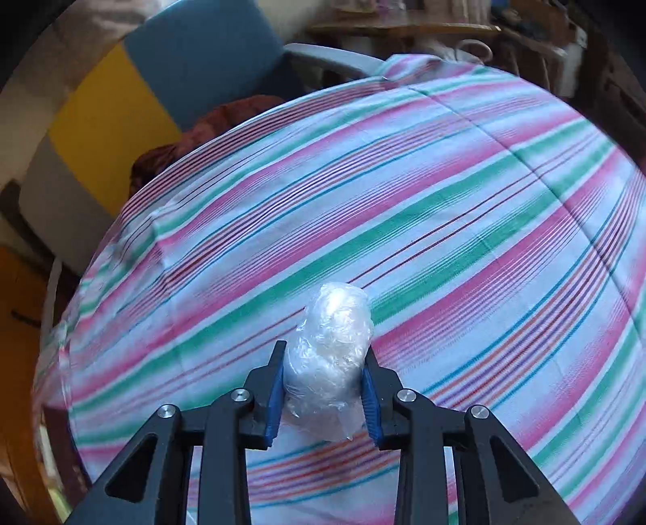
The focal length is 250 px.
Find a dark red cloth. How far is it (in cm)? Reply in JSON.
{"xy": [226, 120], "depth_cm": 39.6}
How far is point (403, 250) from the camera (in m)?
0.145
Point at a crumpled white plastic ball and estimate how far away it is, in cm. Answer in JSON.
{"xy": [329, 355], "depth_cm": 9.5}
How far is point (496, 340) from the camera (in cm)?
10.8
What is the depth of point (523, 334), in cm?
10.4
